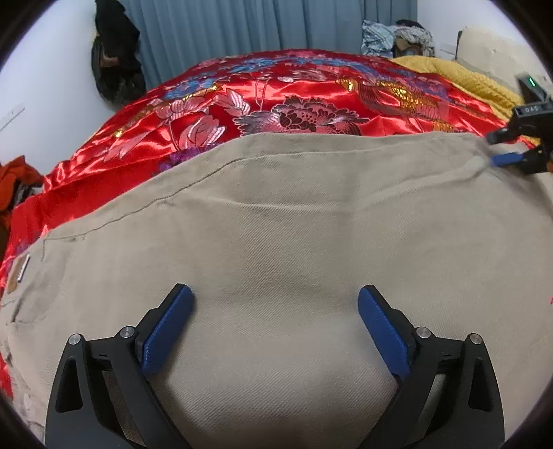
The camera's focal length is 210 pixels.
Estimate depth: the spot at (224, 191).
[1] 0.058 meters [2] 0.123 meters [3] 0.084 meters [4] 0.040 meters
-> 2
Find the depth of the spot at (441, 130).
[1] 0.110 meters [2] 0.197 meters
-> 2
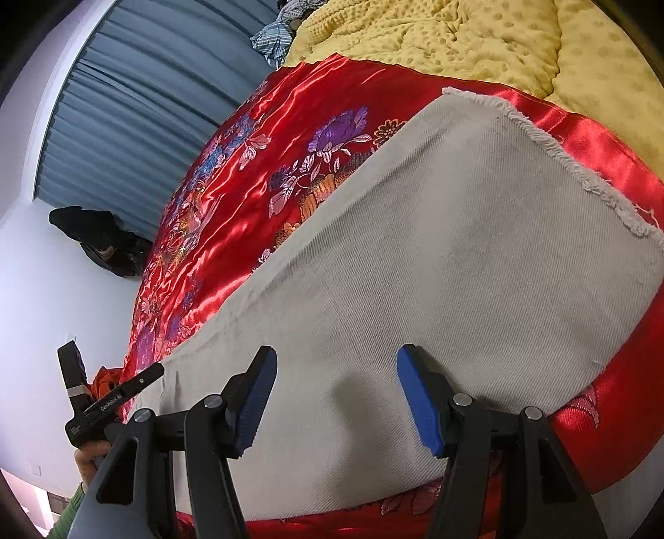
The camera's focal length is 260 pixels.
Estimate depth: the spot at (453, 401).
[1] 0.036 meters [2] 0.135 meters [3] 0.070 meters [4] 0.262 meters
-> 3
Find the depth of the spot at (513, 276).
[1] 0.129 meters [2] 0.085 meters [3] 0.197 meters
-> 2
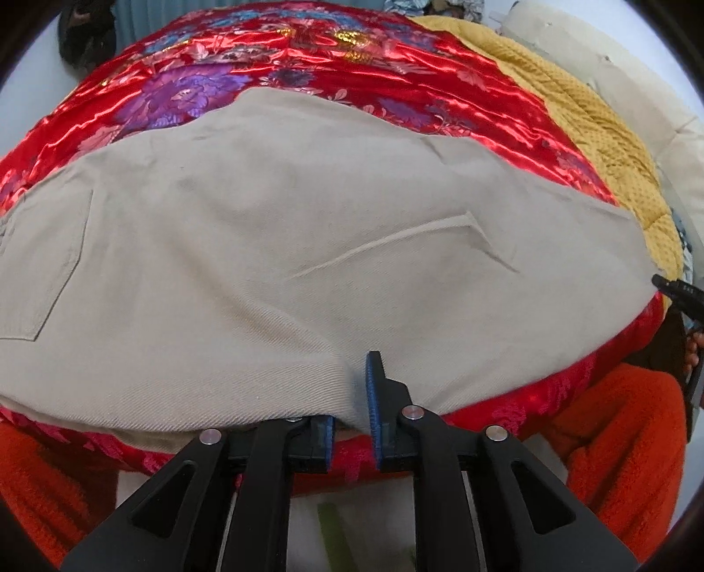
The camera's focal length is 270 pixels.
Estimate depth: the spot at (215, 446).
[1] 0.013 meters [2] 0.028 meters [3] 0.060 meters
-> 3
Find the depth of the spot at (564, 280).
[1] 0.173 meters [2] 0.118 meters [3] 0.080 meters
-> 1
